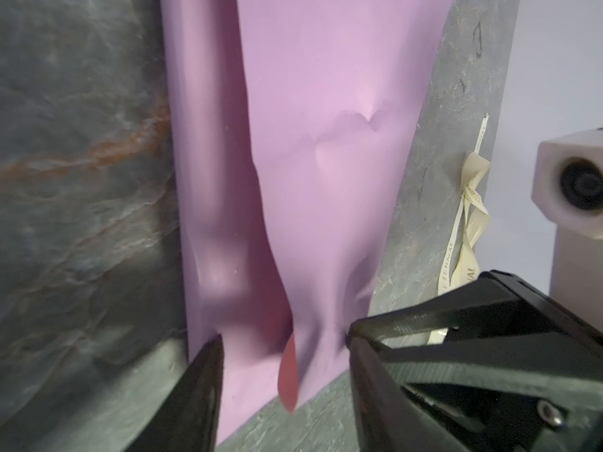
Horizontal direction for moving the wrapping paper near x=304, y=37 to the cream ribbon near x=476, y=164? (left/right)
right

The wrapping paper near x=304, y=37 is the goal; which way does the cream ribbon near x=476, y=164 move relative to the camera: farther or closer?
closer

